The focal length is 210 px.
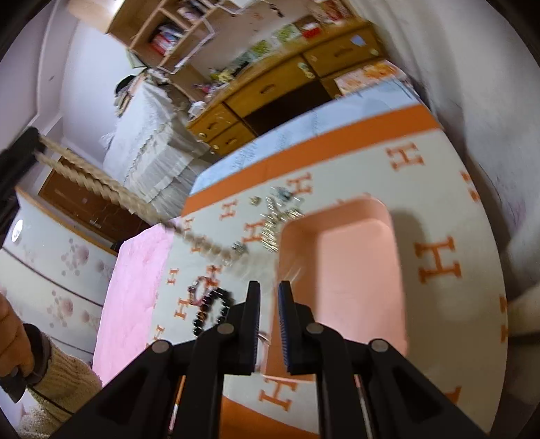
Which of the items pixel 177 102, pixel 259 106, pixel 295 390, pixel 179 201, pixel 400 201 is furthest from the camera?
pixel 179 201

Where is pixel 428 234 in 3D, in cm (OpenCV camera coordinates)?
(16.5, 1.3, 17.6)

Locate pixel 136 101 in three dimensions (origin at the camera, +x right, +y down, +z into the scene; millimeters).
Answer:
(-972, -884, 1154)

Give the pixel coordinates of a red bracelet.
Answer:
(201, 290)

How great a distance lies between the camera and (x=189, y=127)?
1.182 metres

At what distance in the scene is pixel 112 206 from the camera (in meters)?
2.674

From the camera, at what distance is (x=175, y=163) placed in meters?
1.360

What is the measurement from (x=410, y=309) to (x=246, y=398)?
0.222 m

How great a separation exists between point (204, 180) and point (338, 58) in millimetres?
763

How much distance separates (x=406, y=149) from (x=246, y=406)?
0.404 m

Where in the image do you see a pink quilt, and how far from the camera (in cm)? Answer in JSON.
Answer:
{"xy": [128, 290], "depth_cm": 106.0}

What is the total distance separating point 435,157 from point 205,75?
166.9 centimetres

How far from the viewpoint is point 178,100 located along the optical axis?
4.007ft

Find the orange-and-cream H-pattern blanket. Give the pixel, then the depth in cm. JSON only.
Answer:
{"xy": [437, 208], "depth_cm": 18.0}

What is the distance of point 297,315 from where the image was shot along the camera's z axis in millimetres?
84

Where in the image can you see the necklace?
(104, 185)

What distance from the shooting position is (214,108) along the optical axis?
41.14 inches

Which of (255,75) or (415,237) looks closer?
(415,237)

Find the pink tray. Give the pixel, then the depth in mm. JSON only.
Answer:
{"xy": [357, 270], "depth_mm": 210}

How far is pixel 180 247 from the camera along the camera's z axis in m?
0.508

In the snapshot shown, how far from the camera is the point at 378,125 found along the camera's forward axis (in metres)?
0.295

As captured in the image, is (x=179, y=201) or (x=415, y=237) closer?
(x=415, y=237)

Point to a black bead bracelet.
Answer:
[212,310]
